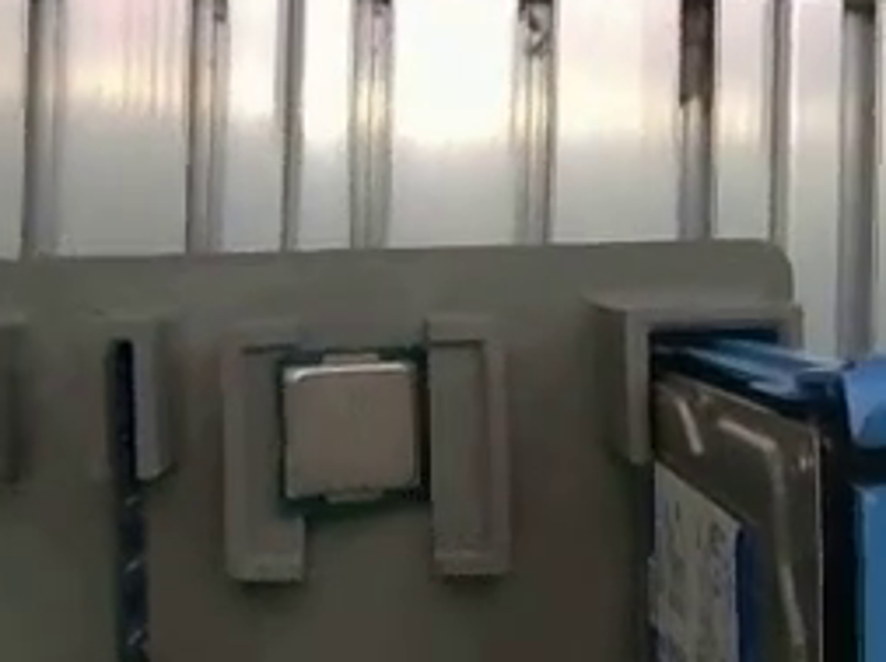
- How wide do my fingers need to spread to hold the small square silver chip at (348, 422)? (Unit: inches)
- 1.2 in, roughly.
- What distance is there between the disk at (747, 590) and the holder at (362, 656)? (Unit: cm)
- About 13.5 cm, straight-line.
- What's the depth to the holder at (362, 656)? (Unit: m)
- It's about 0.328 m away.
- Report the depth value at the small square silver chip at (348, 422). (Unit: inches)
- About 12.6 in.
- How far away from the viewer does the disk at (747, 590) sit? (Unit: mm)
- Approximately 218 mm.
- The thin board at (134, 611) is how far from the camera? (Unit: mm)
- 316 mm or so.
